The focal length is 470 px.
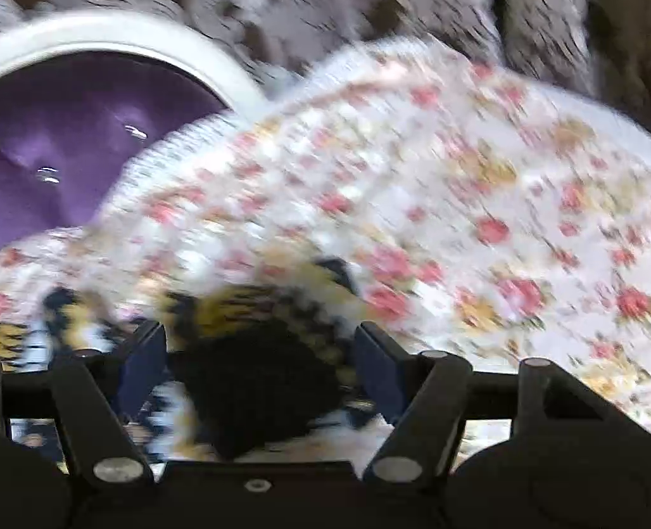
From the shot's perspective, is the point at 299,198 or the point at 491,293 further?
the point at 299,198

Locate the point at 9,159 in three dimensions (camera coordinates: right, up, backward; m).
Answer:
(-0.290, 0.094, -0.361)

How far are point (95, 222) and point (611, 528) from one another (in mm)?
434

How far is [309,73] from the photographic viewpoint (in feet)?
1.511

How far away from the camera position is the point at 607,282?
21.7cm

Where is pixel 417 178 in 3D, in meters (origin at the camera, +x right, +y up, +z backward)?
(0.063, 0.056, -0.312)

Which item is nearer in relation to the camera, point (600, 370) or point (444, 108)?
point (600, 370)

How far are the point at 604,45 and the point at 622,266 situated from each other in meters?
0.260

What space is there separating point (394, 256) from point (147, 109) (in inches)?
10.83

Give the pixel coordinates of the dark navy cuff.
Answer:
[259,390]

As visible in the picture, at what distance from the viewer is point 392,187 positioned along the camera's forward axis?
0.312m

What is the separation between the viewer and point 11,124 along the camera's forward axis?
35.1 centimetres

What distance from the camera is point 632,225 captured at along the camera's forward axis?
0.786ft

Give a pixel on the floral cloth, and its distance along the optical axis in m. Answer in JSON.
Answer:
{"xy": [506, 201], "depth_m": 0.277}

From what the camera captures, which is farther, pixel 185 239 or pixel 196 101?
pixel 196 101

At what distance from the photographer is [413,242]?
0.271 m

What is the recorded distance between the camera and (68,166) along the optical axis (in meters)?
0.386

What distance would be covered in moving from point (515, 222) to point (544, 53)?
0.783ft

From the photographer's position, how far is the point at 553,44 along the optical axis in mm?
377
